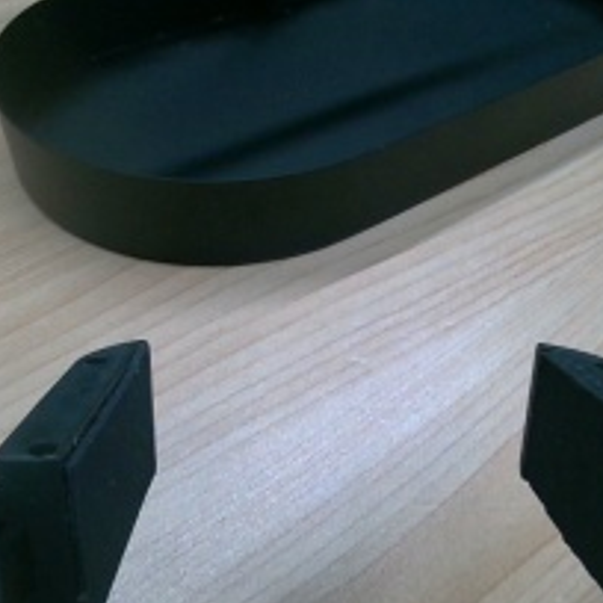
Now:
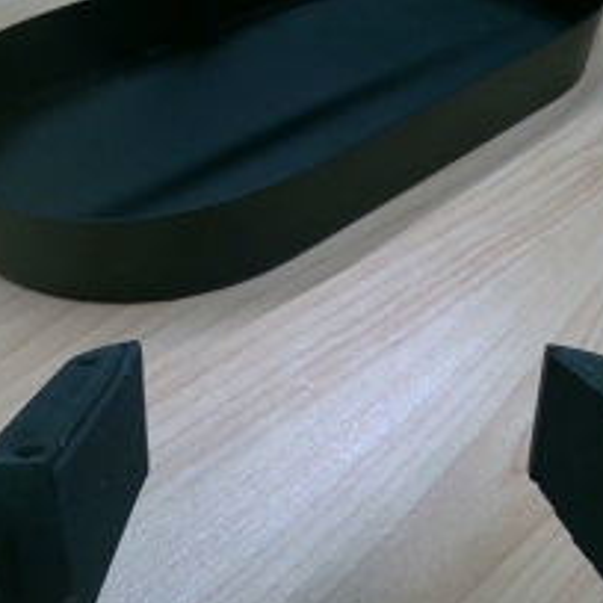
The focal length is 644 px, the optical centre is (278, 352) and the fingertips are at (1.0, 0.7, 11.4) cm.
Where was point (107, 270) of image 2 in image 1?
[167, 231]
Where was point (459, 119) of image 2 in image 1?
[525, 115]
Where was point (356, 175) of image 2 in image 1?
[420, 161]
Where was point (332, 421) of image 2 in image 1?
[382, 398]
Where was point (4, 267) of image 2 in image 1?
[65, 218]
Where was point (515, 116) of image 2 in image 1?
[579, 118]
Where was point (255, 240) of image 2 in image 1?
[313, 216]
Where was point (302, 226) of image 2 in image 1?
[363, 206]
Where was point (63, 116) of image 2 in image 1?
[128, 75]
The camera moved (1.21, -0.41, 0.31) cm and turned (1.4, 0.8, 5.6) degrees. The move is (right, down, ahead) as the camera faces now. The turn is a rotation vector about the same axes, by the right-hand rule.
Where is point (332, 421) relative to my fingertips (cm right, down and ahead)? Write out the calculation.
In image 1: (382, 398)
Lens distortion: small
Without the rotation = (382, 398) rotated by (-1.4, -0.8, -5.6) degrees = (378, 404)
Parallax in x = 378 - 332 = 46 px
Pixels from centre = 378 - 278 = 100 px
Depth = (focal length × move right - pixels from centre × move ahead) / parallax = (644 × 1.21 - 100 × 0.31) / 46 = (779.24 - 31) / 46 = 748.24 / 46 = 16.3 cm
Right of the camera = (x - centre x) × depth / focal length = (332 - 278) × 16.3 / 644 = 1.4 cm
Down from the camera = (y - centre y) × depth / focal length = (421 - 352) × 16.3 / 644 = 1.7 cm
Offset = (right, down, depth) - fingertips = (1.4, 1.7, 16.3) - (1.0, 0.7, 11.4) = (0.4, 1.0, 4.9) cm
If I closed now, would that point be between the fingertips? no
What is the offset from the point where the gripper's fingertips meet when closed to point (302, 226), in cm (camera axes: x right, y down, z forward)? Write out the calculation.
In image 1: (363, 206)
Lens distortion: small
Without the rotation = (363, 206) rotated by (-1.4, -0.8, -5.6) degrees = (340, 216)
Parallax in x = 340 - 302 = 38 px
Pixels from centre = 340 - 278 = 62 px
Depth = (focal length × move right - pixels from centre × move ahead) / parallax = (644 × 1.21 - 62 × 0.31) / 38 = (779.24 - 19.22) / 38 = 760.02 / 38 = 20.0 cm
Right of the camera = (x - centre x) × depth / focal length = (302 - 278) × 20.0 / 644 = 0.7 cm
Down from the camera = (y - centre y) × depth / focal length = (226 - 352) × 20.0 / 644 = -3.9 cm
Offset = (right, down, depth) - fingertips = (0.7, -3.9, 20.0) - (1.0, 0.7, 11.4) = (-0.3, -4.6, 8.6) cm
If I closed now, would that point be between the fingertips? no
